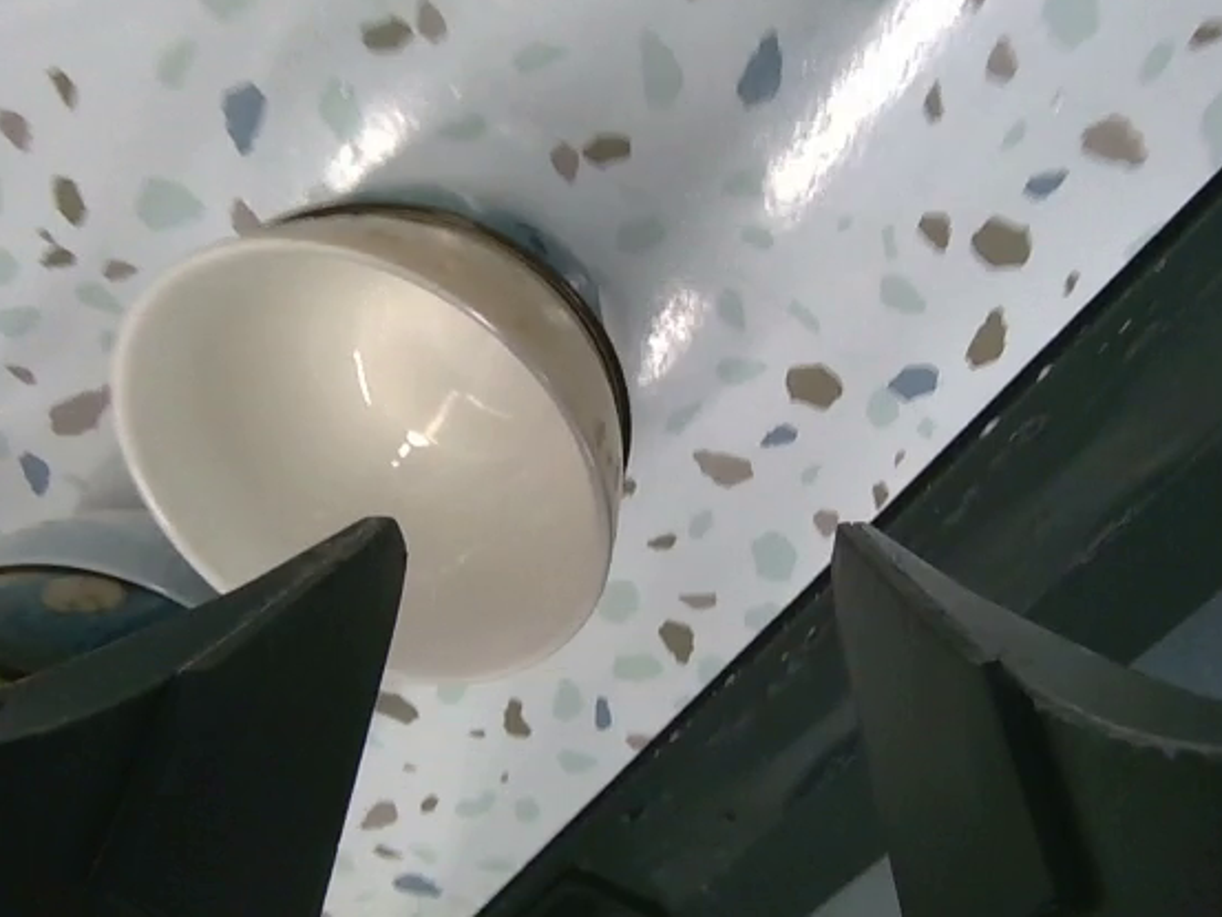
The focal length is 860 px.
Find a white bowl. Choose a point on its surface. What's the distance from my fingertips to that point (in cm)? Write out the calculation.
Where the fingertips would meet: pixel (616, 536), depth ≈ 14.8 cm
White bowl: pixel (323, 374), depth ≈ 25.3 cm
Forward = object depth − fingertip depth = 25.3 − 14.8 = 10.5 cm
Right of the fingertips ≈ -9.2 cm
Down from the fingertips ≈ -3.0 cm
Total distance = √(forward² + right² + down²) = √(10.5² + (-9.2)² + (-3.0)²) = 14.3 cm
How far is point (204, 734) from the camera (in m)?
0.081
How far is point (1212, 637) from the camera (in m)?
0.311
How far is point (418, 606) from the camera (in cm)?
22.5
